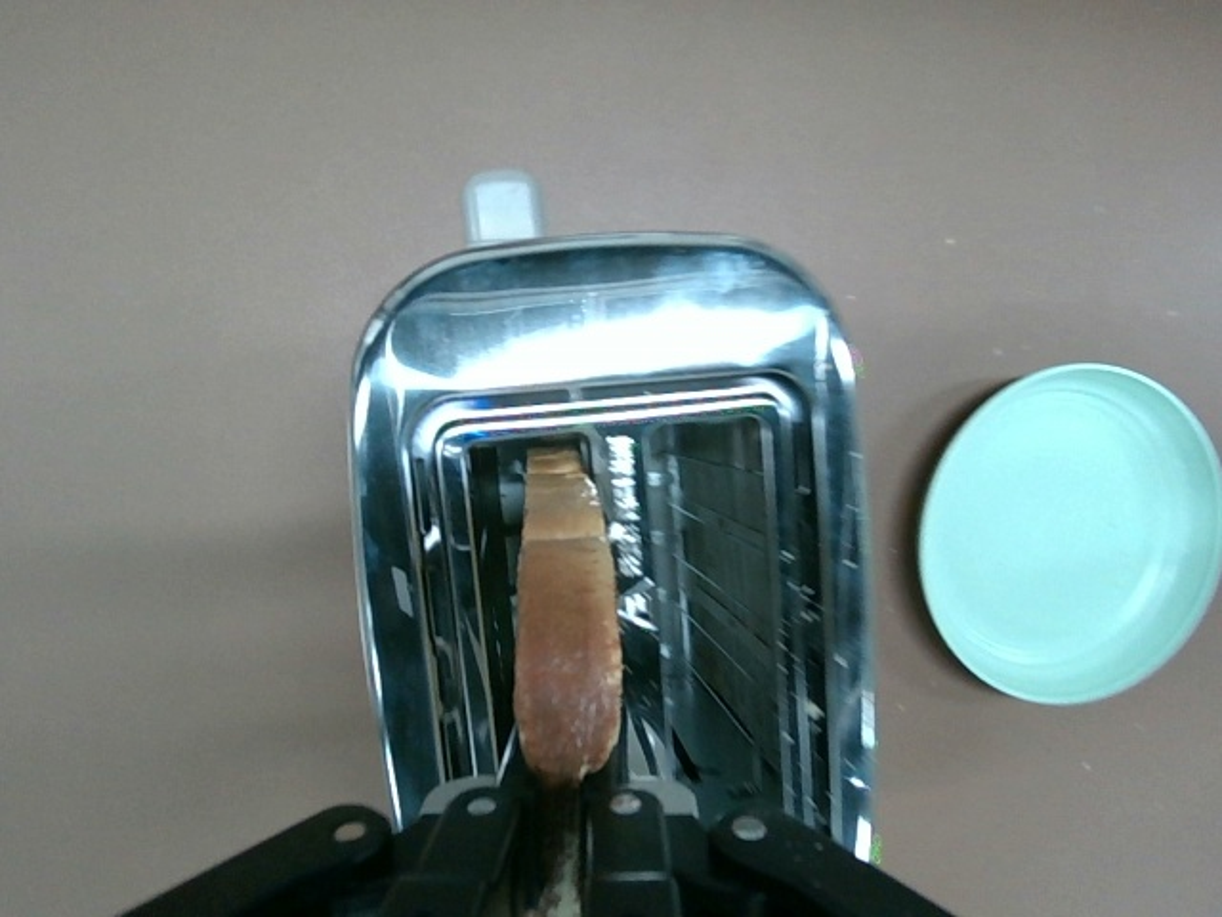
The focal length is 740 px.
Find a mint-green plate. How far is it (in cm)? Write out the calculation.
Location: (1072, 524)
Edges: (1070, 365), (1070, 702)
Apparent size = 702 - 365 = 337 px
Physical size ≈ 20.0 cm
Depth = focal length * physical size / apparent size = 740 * 20.0 / 337 = 43.9 cm
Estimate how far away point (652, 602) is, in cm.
22.5
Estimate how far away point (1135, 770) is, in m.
0.48
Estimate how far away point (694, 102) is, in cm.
39.1
